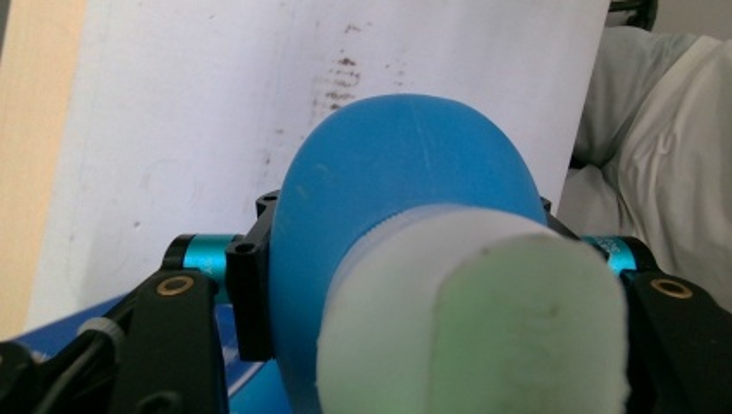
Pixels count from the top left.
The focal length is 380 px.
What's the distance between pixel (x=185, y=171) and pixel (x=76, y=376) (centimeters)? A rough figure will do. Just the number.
34

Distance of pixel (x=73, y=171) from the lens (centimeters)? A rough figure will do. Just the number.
38

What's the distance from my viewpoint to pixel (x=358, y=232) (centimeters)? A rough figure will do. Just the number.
7

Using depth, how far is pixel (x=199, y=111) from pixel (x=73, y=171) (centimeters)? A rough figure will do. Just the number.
14

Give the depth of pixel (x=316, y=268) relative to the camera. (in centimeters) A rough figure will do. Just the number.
8

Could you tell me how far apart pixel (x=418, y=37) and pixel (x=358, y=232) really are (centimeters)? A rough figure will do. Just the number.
34

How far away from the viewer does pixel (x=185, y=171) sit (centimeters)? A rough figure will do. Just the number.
37

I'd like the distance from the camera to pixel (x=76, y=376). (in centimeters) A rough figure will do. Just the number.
7

